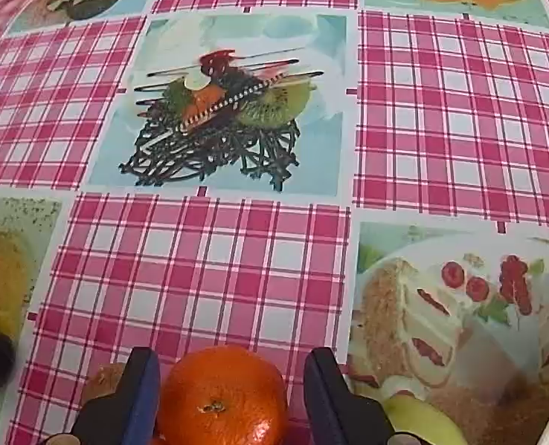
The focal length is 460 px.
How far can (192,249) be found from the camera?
0.578 ft

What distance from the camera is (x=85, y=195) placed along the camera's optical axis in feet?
0.643

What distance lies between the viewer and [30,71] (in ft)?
0.804

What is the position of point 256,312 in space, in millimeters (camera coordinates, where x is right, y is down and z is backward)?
(-6, 32, -162)

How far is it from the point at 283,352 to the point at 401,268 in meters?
0.053

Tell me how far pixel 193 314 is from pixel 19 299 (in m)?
0.081

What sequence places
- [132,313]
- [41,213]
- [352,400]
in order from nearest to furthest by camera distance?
[352,400] → [132,313] → [41,213]

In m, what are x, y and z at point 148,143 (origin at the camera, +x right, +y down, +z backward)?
(-0.058, -0.037, -0.205)

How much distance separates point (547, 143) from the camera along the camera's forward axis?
0.182 m

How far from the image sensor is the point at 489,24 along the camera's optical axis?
217 millimetres

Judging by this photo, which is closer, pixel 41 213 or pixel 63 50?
pixel 41 213

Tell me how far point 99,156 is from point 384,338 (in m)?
0.152

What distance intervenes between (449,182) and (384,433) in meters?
0.122

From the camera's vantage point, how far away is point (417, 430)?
10.9cm

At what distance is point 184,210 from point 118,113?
73 millimetres

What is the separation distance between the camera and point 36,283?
0.583 feet

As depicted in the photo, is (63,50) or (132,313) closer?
(132,313)

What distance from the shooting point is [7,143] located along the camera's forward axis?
22.0 cm

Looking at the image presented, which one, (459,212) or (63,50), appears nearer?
(459,212)

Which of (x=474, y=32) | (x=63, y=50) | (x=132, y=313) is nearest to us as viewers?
(x=132, y=313)

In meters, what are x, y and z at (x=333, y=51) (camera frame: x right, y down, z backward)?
(0.031, -0.086, -0.218)

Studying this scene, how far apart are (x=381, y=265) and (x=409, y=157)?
0.052 metres

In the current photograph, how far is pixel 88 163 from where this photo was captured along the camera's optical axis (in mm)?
204
